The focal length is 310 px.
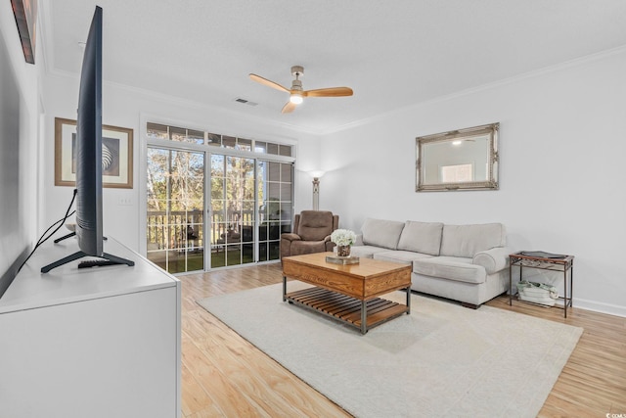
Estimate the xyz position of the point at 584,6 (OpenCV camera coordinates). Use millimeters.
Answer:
(2155, -1607, 2451)

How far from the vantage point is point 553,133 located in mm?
3533

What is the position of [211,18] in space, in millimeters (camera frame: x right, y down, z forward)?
(-857, -1614, 2613)

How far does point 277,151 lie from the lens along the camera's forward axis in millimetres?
5867

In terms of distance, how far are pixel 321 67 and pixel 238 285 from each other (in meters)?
2.91

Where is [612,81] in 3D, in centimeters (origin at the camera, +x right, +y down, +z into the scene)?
(307, -130, 317)

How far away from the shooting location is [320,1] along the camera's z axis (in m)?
2.40

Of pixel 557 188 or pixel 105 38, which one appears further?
pixel 557 188

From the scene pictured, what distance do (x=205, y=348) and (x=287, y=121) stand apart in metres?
4.31

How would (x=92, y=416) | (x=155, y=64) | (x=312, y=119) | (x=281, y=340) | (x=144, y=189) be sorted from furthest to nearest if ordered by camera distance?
(x=312, y=119)
(x=144, y=189)
(x=155, y=64)
(x=281, y=340)
(x=92, y=416)

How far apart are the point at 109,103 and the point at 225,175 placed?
72.3 inches

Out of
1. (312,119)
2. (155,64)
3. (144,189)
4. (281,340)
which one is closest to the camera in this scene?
(281,340)

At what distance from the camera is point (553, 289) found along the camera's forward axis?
334cm

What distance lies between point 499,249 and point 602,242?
937 mm

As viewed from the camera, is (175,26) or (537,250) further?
(537,250)

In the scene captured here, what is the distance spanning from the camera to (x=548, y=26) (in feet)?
8.95

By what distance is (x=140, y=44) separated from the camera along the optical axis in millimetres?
3041

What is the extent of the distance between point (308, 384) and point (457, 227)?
3.05 metres

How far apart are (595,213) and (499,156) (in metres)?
1.16

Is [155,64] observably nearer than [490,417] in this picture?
No

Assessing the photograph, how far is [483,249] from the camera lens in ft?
12.1

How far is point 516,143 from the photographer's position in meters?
3.80

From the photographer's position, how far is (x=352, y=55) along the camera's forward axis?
3.23 metres
